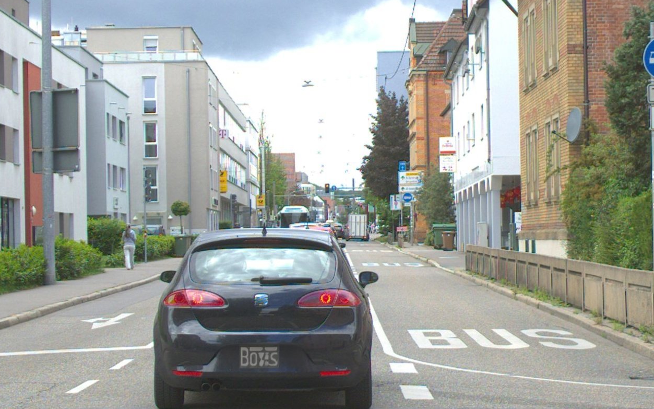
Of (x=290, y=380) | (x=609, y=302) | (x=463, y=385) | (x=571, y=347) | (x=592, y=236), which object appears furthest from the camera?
(x=592, y=236)

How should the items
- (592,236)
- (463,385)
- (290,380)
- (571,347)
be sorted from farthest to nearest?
(592,236), (571,347), (463,385), (290,380)

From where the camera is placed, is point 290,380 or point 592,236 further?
point 592,236

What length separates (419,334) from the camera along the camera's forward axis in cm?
2543

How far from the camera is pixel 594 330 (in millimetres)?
26112

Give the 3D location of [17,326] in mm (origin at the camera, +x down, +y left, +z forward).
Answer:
(1968, 5039, 29130)

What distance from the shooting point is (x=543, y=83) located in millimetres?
52341

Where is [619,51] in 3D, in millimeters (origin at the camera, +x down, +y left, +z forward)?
(-3646, -7038, 42995)

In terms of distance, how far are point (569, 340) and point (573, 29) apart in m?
22.1

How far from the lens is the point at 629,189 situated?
122 feet

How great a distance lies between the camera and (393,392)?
16.1 m

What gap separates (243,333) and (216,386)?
0.44 meters

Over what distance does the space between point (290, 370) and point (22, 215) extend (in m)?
56.5

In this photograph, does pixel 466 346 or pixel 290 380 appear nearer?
pixel 290 380

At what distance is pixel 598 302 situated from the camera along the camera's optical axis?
28476 mm

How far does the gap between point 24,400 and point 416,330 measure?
1114 centimetres

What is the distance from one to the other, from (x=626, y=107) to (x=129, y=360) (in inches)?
727

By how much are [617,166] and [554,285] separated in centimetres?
604

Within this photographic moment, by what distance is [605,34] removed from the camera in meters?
43.0

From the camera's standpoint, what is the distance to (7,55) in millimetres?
64574

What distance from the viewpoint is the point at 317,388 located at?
13182 millimetres

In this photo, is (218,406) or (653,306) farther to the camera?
(653,306)

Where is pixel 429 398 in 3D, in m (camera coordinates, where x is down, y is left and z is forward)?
(1.68, -0.90, 15.56)
